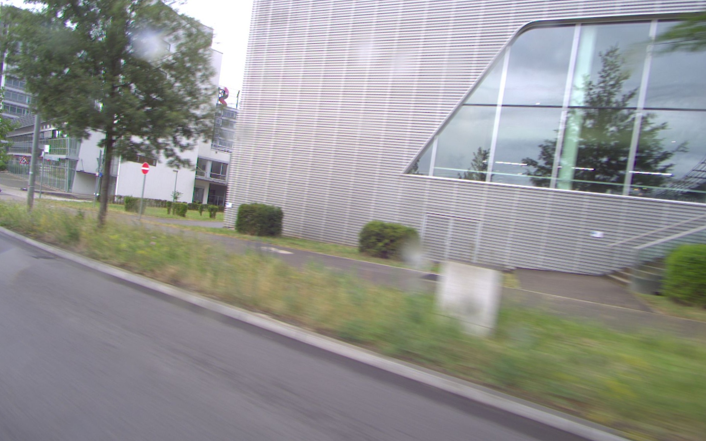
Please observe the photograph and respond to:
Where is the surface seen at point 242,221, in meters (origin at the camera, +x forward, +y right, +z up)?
(16.98, -4.98, -0.04)

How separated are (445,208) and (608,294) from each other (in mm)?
7670

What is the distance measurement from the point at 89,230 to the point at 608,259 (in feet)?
56.9

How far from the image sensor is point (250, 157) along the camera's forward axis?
834 inches

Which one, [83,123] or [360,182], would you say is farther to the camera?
[360,182]

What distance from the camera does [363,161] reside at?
1854 cm

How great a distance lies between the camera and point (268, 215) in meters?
16.9

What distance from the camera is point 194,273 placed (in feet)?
23.5

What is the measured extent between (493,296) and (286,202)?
15.8 metres

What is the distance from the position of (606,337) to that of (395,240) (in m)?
8.50

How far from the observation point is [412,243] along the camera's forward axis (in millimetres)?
13876

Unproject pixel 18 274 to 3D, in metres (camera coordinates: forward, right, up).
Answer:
(6.47, -5.79, -0.90)

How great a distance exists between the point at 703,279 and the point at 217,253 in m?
11.5

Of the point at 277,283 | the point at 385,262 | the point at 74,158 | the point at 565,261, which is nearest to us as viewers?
the point at 277,283

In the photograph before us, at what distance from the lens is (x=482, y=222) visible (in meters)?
16.3

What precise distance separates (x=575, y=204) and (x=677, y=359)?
37.0 ft

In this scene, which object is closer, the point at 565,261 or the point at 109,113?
the point at 109,113

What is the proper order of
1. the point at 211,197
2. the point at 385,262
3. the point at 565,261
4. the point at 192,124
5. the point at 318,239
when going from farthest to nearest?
1. the point at 211,197
2. the point at 318,239
3. the point at 565,261
4. the point at 385,262
5. the point at 192,124

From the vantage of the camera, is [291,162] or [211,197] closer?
[291,162]

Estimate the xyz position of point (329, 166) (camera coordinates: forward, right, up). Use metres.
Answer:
(19.26, -1.19, 2.66)

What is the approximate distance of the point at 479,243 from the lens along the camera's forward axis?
16.3 metres

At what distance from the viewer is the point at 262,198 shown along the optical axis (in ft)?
68.2

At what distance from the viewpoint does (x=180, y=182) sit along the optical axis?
51224mm
